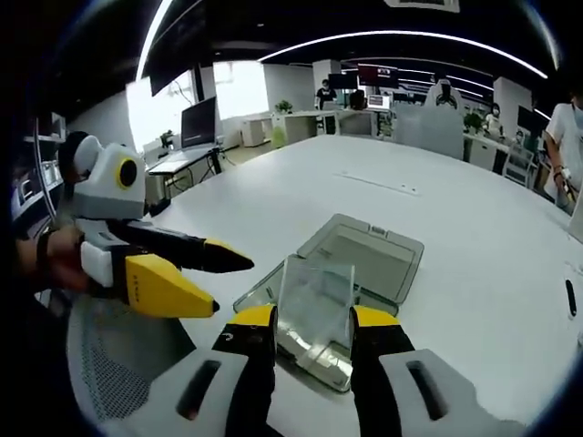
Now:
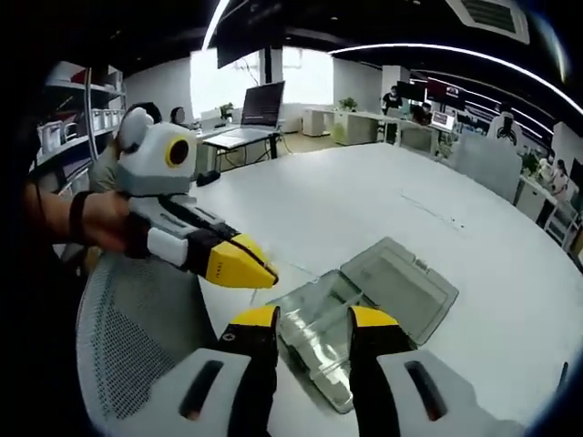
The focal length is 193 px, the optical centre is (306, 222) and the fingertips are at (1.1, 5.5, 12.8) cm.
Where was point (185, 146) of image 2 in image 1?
[133, 166]
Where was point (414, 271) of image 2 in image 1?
[374, 239]
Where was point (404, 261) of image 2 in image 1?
[361, 231]
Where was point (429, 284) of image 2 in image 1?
[392, 246]
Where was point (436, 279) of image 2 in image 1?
[397, 239]
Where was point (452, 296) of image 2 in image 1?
[418, 251]
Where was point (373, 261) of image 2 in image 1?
[329, 240]
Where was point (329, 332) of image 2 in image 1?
[305, 320]
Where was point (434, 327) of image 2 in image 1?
[408, 284]
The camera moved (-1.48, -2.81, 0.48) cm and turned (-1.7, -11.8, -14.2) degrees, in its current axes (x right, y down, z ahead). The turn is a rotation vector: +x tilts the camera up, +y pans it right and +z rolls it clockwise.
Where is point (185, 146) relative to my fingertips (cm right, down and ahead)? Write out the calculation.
In image 1: (133, 166)
Lens distortion: too large to triangulate
Depth by eye ≈ 13.4 cm
Right of the camera ≈ -10.6 cm
Down from the camera ≈ -6.7 cm
Offset = (right, down, depth) - fingertips = (-10.6, -6.7, 13.4) - (1.1, 5.5, 12.8) = (-11.7, -12.2, 0.6) cm
Would the fingertips close on that exact spot? no
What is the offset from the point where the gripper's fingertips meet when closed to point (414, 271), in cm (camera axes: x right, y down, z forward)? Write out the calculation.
In image 1: (374, 239)
Lens distortion: too large to triangulate
Depth by eye ≈ 26.8 cm
Right of the camera ≈ 17.5 cm
Down from the camera ≈ 7.9 cm
Offset = (right, down, depth) - fingertips = (17.5, 7.9, 26.8) - (1.1, 5.5, 12.8) = (16.4, 2.4, 14.0) cm
Would the fingertips close on that exact spot? no
